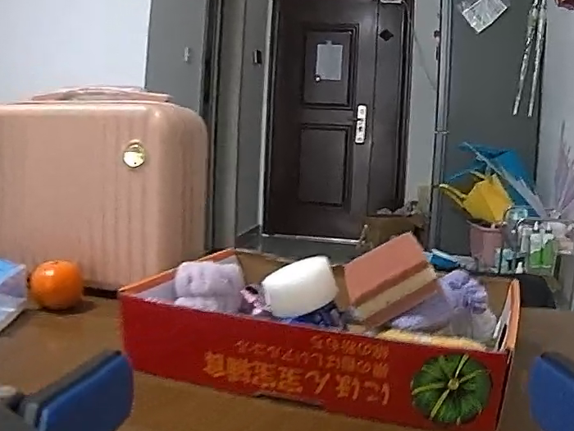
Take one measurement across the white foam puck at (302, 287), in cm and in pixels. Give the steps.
True size ≈ 6.4 cm
Opposite edges: (263, 300), (334, 277)
Size in pixels = √((334 − 263)² + (300 − 277)²) = 75 px
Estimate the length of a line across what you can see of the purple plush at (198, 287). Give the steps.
True size ≈ 6.5 cm
Opposite edges: (172, 289), (244, 285)
Size in pixels = √((244 − 172)² + (289 − 285)²) = 72 px
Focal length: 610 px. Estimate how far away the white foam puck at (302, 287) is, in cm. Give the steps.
Distance = focal length × true size ÷ size in pixels = 610 × 6.4 ÷ 75 = 52.1 cm
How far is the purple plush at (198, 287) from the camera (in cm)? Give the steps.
Distance = focal length × true size ÷ size in pixels = 610 × 6.5 ÷ 72 = 55.1 cm
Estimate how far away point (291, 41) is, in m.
4.969
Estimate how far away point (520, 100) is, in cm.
310.5
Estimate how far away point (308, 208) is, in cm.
512.9
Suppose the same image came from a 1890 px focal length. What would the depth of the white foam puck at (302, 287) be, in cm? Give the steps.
Distance = focal length × true size ÷ size in pixels = 1890 × 6.4 ÷ 75 = 161.3 cm
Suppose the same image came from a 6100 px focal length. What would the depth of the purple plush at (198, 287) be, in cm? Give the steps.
Distance = focal length × true size ÷ size in pixels = 6100 × 6.5 ÷ 72 = 550.7 cm
